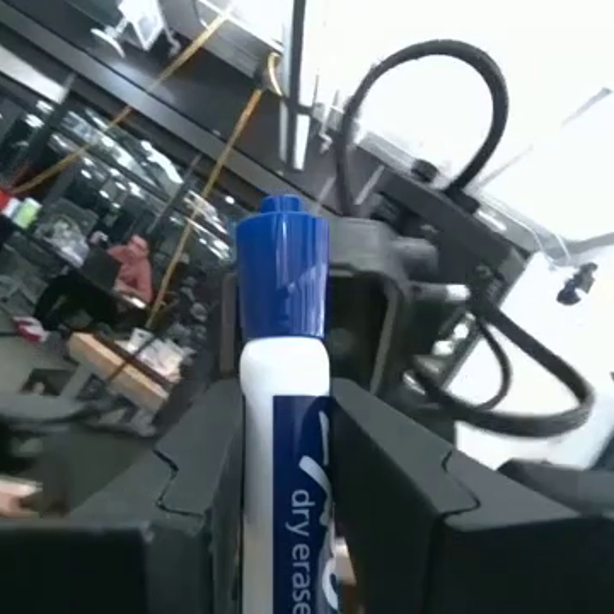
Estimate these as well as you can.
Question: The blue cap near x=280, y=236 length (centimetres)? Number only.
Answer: 3

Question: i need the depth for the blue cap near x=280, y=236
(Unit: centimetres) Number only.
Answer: 10

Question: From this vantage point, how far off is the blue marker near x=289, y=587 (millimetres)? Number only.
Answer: 89

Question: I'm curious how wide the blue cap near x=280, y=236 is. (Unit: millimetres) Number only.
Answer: 16

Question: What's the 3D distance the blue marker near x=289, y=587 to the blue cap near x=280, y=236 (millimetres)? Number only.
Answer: 59

